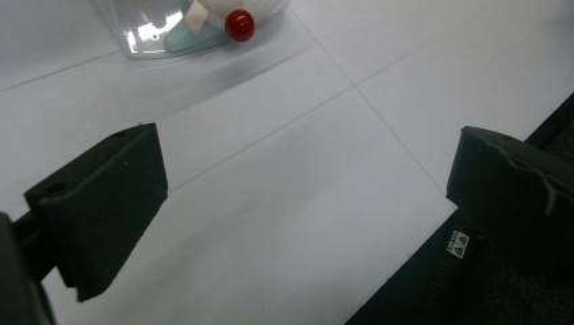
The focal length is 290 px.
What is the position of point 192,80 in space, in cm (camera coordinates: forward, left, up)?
(17.9, 5.8, 5.0)

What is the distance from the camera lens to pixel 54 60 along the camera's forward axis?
0.16 metres

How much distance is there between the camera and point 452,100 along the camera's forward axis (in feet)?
0.74

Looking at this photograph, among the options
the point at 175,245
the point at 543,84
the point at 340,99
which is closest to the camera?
the point at 175,245

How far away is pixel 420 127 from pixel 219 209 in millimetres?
149

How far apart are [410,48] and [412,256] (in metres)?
0.16

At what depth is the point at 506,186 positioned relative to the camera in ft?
0.22

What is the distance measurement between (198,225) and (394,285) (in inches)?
4.39

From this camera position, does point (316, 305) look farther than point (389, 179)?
No

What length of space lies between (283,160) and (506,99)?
20.3cm

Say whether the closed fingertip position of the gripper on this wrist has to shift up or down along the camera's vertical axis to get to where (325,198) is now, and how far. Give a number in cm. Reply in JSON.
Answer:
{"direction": "down", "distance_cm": 2.5}

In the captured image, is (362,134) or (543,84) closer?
(362,134)

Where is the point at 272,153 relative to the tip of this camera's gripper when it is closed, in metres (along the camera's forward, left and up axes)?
(0.066, 0.013, 0.001)

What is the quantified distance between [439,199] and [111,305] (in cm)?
19.1

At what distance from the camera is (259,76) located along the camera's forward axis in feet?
0.63

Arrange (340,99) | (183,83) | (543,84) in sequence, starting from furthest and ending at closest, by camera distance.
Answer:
(543,84) → (340,99) → (183,83)

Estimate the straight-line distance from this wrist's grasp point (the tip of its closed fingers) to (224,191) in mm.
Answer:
67

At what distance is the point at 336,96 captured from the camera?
0.659ft

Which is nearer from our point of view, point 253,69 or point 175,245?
point 175,245

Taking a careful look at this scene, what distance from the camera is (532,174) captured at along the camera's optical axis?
0.06m

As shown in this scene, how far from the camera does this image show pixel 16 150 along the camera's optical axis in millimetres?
142

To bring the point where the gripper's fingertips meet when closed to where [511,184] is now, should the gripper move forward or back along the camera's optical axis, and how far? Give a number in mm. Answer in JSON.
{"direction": "back", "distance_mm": 42}

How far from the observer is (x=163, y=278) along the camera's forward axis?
0.14 meters

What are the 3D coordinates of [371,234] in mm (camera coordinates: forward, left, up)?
(170, -49, -42)

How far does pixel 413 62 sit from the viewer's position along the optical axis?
23.1 centimetres

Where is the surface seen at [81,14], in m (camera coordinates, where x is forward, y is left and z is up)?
(0.178, 0.125, 0.091)

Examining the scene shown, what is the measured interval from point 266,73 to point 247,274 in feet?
0.41
